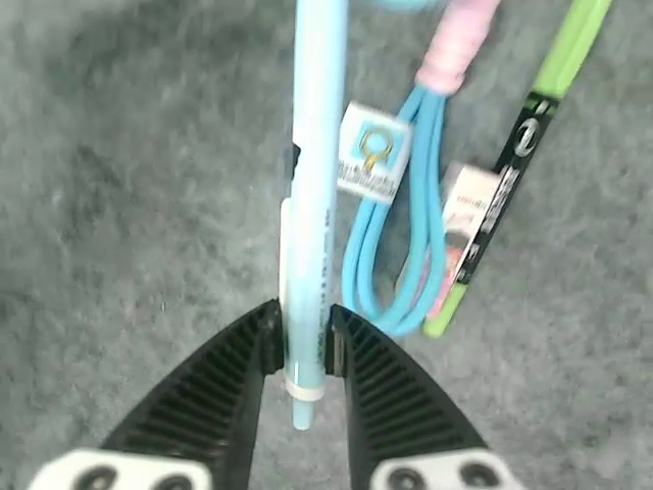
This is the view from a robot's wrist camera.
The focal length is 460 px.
Operator: Which is further into the scene, the light blue pen at (312,184) or the white tag at (372,163)?
A: the white tag
B: the light blue pen
Robot: A: the white tag
Operator: Is the gap between the camera and the green pen at (551,112) smaller than 0.12 m?
A: No
B: Yes
Robot: A: No
Operator: The light blue pen at (312,184) and the white tag at (372,163): distance?
A: 0.046 m
B: 0.070 m
C: 0.020 m
D: 0.030 m
Robot: B: 0.070 m
